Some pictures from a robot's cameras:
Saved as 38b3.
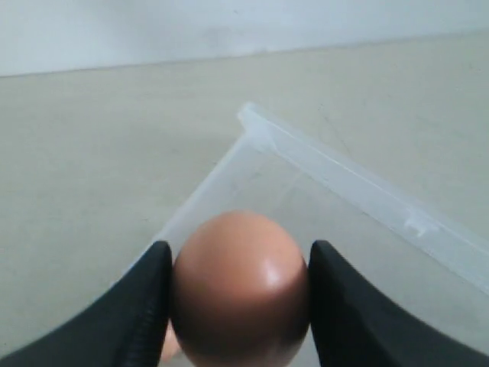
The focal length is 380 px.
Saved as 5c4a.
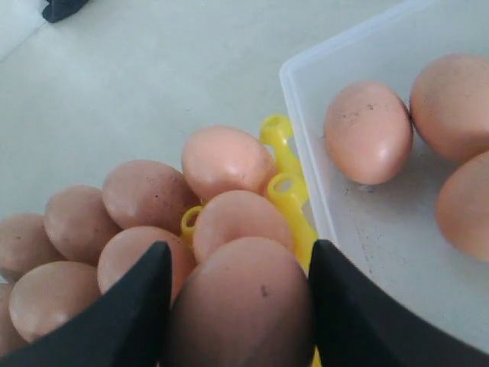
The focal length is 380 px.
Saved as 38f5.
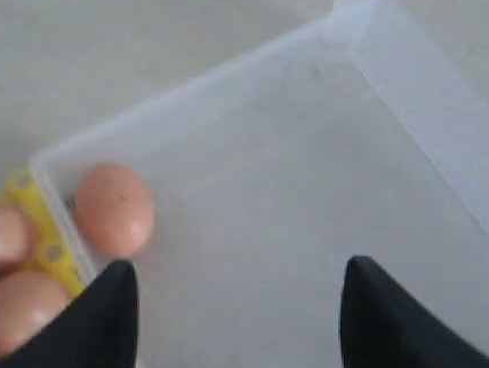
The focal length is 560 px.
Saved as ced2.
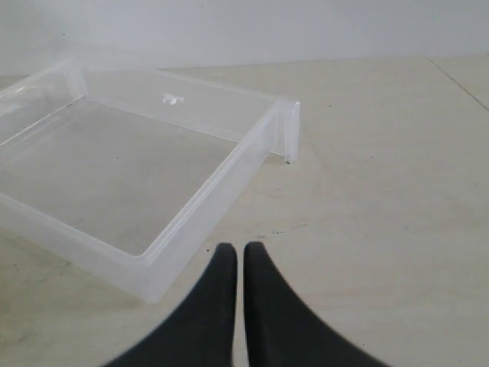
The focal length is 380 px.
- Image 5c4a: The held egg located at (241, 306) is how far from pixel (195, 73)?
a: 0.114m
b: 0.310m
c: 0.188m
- b
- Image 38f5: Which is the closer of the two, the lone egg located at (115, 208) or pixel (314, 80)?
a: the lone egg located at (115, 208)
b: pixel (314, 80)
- a
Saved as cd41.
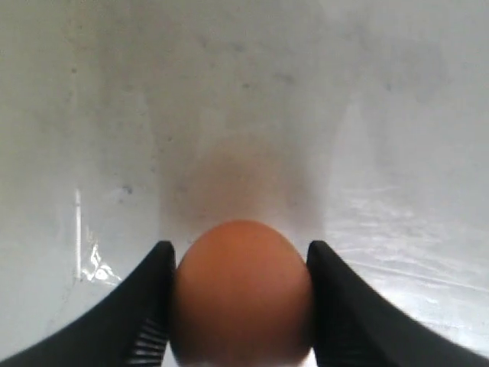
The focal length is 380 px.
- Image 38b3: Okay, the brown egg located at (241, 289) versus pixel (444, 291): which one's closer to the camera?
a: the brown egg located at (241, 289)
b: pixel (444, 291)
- a
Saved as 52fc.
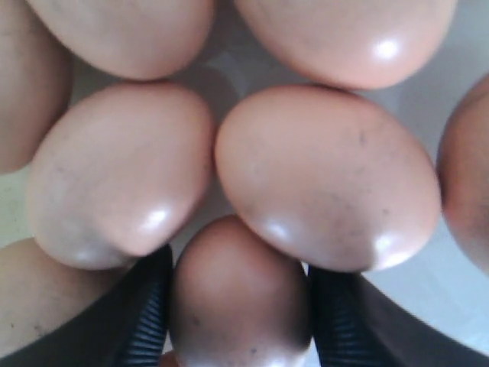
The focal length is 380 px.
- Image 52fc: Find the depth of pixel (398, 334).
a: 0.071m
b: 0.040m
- a
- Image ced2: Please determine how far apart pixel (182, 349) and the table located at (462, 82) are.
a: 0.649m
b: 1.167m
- a
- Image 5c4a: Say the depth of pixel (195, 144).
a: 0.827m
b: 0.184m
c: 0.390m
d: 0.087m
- b
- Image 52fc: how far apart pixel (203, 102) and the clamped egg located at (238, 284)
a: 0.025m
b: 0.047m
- b
